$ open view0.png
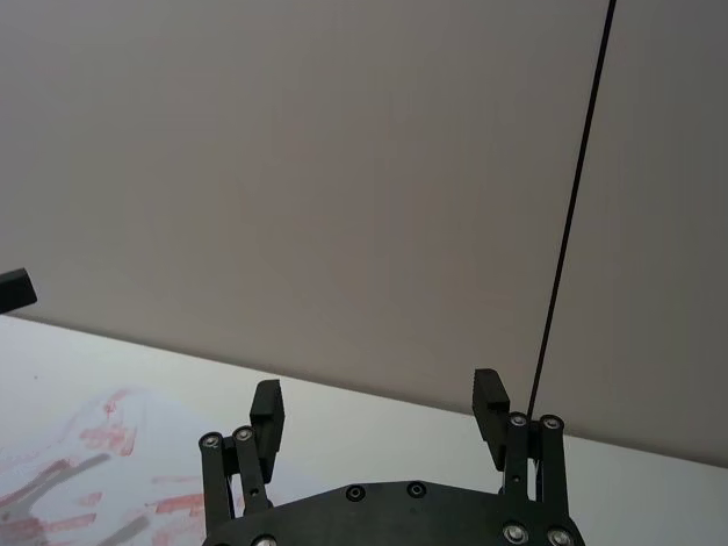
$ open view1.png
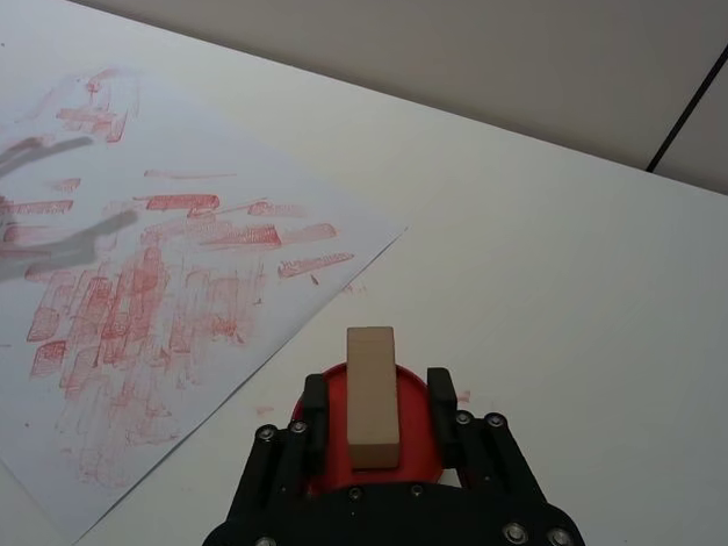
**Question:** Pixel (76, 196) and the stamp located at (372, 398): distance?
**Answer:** Roughly 22.7cm.

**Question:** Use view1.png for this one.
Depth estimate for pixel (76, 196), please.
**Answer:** It's roughly 27.1cm from the lens.

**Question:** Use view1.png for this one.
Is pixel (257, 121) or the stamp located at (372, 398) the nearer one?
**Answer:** Pretty sure it's the stamp located at (372, 398).

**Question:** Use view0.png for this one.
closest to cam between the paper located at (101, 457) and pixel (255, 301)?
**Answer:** The closer one is the paper located at (101, 457).

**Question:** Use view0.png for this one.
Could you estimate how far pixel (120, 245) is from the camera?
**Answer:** The depth is 52.9cm.

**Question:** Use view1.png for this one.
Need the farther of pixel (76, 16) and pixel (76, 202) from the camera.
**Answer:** pixel (76, 16)

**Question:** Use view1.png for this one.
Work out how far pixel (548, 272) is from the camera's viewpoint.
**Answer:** Looks like 25.5cm.

